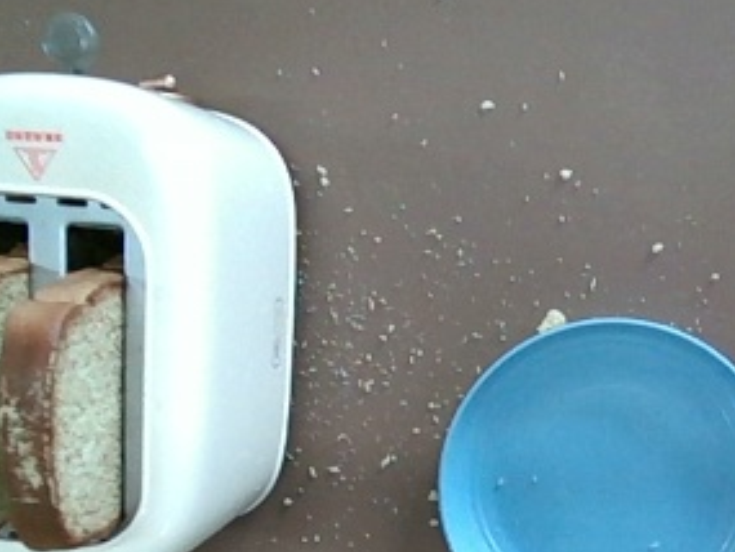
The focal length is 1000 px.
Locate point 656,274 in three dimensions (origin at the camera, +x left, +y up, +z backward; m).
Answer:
(-0.164, 0.002, -0.556)

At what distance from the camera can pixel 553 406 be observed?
55.9 cm

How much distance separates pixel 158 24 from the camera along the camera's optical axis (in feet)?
1.978

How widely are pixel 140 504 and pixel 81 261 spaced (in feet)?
0.352

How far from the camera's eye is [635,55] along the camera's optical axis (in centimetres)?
55.5

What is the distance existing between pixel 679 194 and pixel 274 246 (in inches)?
8.81

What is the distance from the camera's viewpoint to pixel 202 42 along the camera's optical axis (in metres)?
0.599

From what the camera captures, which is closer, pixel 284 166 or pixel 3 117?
pixel 3 117

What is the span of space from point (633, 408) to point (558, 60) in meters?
0.198

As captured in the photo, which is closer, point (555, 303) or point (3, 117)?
point (3, 117)

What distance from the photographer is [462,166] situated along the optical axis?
0.574m

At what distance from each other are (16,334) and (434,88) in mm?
283

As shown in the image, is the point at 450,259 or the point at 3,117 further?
the point at 450,259

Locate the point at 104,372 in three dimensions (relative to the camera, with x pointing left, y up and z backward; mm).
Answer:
(105, -40, -425)

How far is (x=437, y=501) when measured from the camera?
0.582m

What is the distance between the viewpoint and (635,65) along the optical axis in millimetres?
556

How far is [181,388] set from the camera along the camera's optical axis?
44.3 cm

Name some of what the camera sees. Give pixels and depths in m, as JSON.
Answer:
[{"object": "white toaster", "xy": [217, 303], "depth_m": 0.467}, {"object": "blue plate", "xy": [609, 486], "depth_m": 0.558}]
